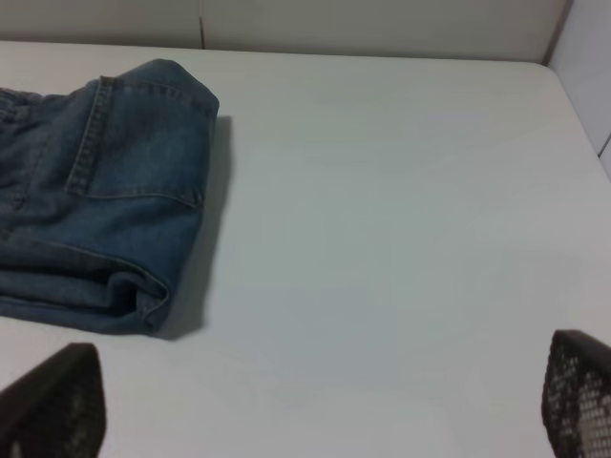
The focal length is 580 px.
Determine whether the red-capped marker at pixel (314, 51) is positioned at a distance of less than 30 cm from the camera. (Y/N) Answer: This image doesn't seem to have a red-capped marker in it.
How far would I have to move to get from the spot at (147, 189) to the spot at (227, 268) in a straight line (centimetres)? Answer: approximately 9.0 cm
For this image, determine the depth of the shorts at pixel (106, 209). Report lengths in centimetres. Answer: approximately 45.3 cm
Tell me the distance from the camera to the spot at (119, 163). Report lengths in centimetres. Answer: approximately 48.2 cm
